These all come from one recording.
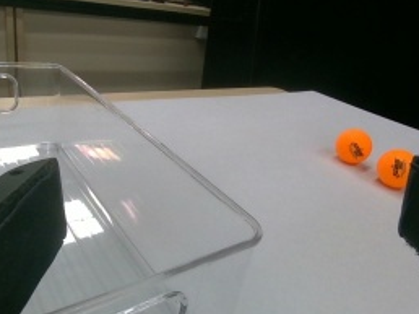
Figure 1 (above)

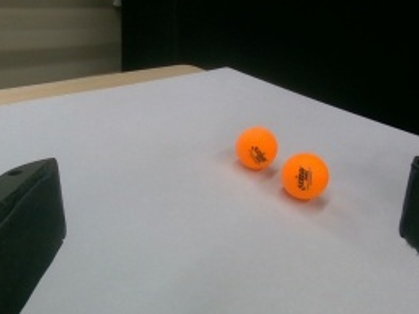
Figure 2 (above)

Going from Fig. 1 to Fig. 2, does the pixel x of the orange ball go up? No.
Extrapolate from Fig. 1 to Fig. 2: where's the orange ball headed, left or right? Left.
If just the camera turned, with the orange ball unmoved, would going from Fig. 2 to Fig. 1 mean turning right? No.
